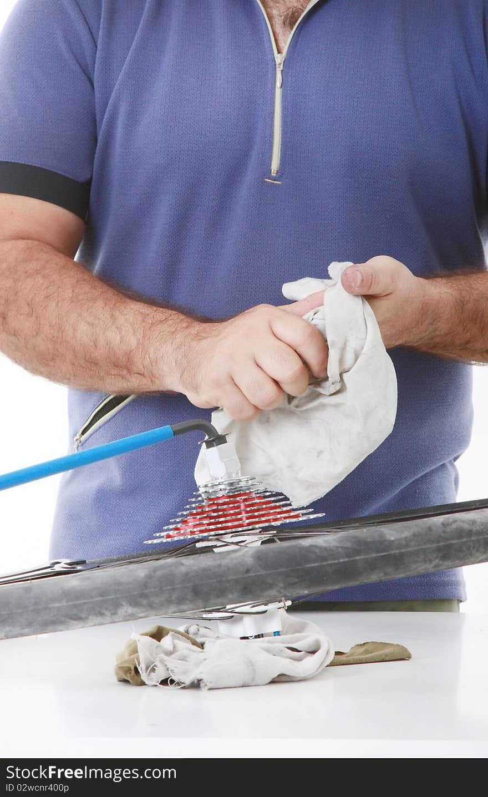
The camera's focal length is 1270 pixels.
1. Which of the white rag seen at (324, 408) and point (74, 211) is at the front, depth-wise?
The white rag seen at (324, 408)
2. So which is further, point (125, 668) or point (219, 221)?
Point (219, 221)
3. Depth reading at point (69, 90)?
1.22 meters
